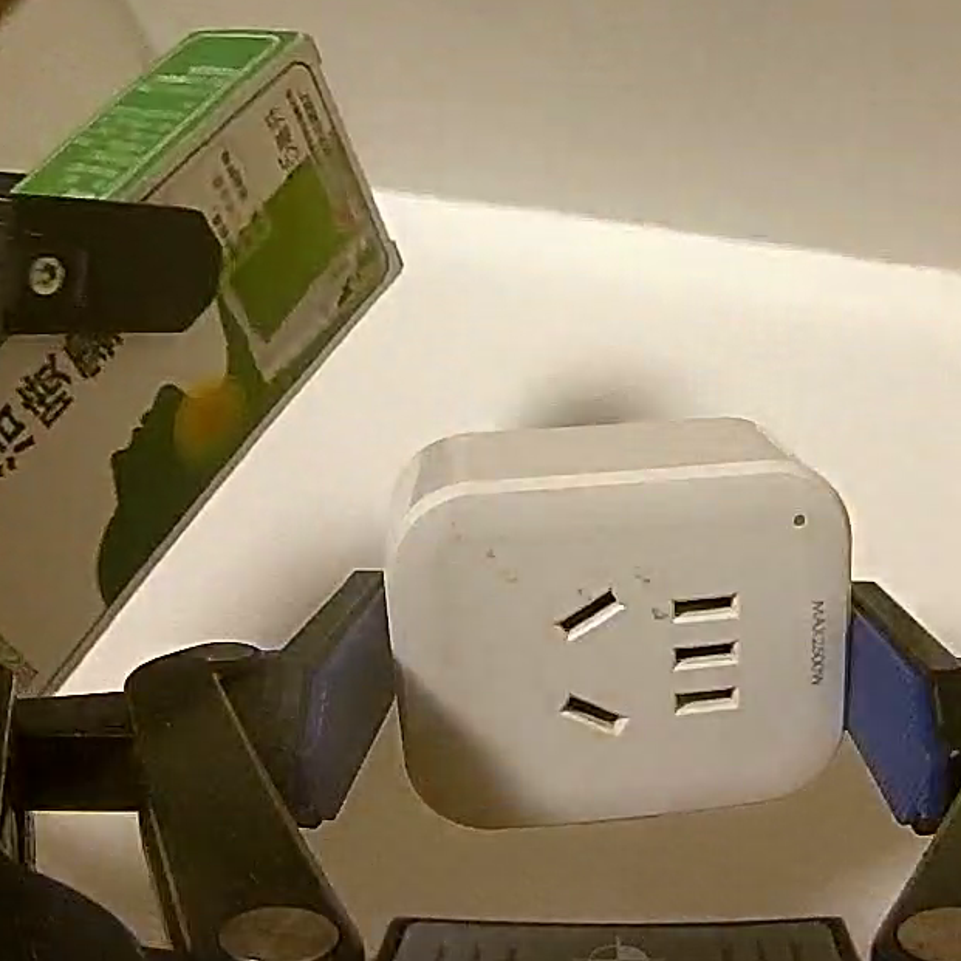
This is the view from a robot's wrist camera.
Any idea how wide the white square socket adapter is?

I'd say 4.9 cm.

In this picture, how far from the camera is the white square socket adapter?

About 12.0 cm from the camera.

